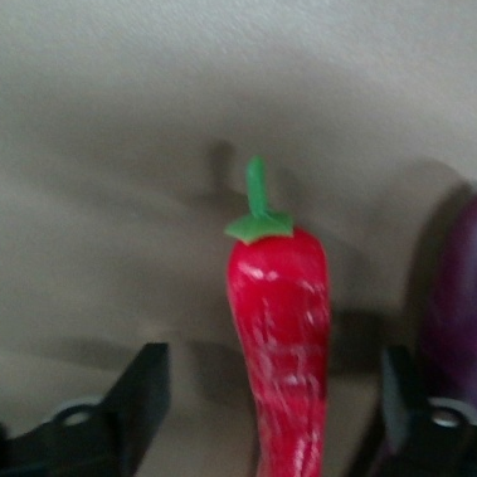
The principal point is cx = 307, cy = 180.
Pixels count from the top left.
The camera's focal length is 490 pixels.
### What would the camera-frame (x right, y up, z backward) coordinates of the chili pepper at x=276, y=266 be, in cm, if you shifted the origin to the gripper's fingertips?
[0.1, 3.8, 2.5]

